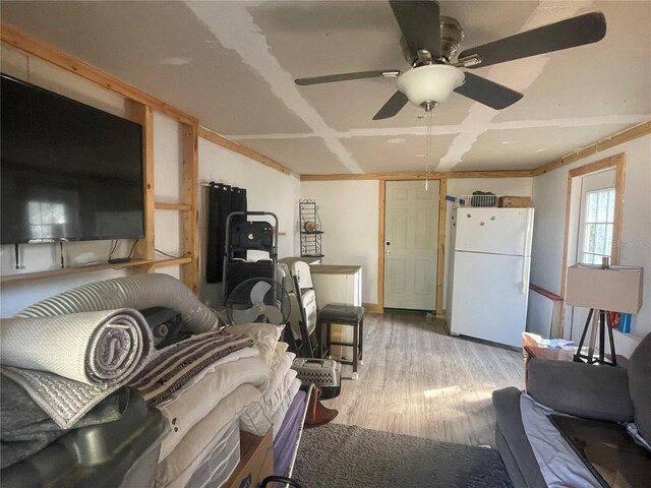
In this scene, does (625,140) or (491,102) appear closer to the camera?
(491,102)

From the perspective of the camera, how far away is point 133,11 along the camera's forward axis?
1.18 m

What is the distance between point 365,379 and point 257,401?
6.99 ft

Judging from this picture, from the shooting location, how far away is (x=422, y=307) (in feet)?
16.3

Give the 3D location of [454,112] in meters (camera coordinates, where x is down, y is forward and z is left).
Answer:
(-0.87, 2.17, -0.85)

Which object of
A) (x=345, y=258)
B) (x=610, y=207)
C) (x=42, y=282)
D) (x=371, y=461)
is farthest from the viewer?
(x=345, y=258)

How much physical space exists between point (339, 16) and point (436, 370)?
2962 millimetres

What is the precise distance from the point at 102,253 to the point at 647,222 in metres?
3.48

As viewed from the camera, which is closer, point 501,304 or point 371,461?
point 371,461

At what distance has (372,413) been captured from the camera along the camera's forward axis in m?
2.40

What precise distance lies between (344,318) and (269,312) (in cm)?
102

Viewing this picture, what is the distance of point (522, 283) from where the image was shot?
3580mm

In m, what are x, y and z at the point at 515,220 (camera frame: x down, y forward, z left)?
(-0.26, 3.57, -2.07)

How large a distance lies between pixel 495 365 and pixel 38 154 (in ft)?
12.3

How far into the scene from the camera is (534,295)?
13.1ft

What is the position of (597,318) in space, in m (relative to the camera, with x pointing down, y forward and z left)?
(0.53, 2.32, -1.93)

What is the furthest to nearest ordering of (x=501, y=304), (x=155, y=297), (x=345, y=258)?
(x=345, y=258), (x=501, y=304), (x=155, y=297)

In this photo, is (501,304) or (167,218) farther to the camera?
(501,304)

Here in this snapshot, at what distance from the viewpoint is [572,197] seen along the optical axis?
11.0 ft

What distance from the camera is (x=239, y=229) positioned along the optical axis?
2518mm

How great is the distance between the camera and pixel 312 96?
1.92 m

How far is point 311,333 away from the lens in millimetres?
3025

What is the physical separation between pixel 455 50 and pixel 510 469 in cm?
193
